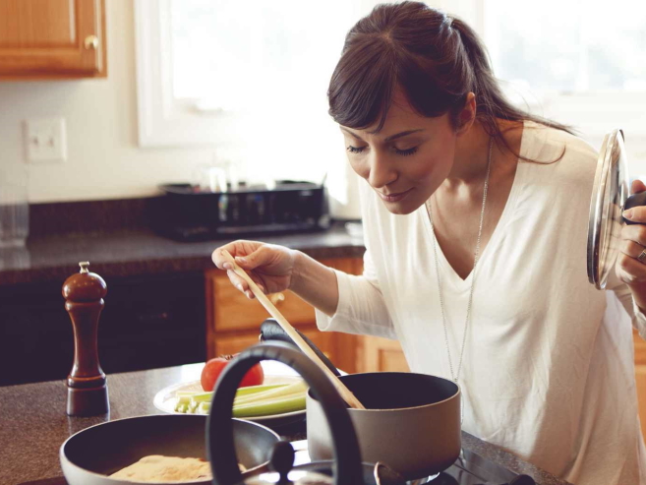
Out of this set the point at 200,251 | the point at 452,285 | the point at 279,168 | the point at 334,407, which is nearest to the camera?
the point at 334,407

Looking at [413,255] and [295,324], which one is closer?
[413,255]

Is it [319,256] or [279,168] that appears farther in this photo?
[279,168]

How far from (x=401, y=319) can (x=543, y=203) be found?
336mm

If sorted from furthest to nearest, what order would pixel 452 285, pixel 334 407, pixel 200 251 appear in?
pixel 200 251
pixel 452 285
pixel 334 407

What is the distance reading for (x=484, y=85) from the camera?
60.1 inches

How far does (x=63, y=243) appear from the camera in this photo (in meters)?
2.96

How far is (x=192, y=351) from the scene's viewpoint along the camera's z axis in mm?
2716

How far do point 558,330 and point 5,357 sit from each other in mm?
1611

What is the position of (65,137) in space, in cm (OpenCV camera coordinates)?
(-86, -35, 316)

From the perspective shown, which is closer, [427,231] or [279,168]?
[427,231]

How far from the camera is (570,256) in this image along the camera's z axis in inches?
57.5

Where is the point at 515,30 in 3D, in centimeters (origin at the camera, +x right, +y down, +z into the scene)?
(70, -77, 349)

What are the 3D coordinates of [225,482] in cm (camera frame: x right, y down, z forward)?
(-8, 19, 77)

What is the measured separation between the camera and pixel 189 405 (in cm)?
134

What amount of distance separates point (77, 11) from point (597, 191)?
2051 millimetres

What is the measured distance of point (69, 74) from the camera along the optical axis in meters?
2.80

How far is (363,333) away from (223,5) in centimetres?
191

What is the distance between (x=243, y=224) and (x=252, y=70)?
2.17 ft

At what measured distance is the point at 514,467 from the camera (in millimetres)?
1154

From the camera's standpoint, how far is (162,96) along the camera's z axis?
3.24 meters

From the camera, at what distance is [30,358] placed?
2.54m

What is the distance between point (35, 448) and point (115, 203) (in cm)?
206
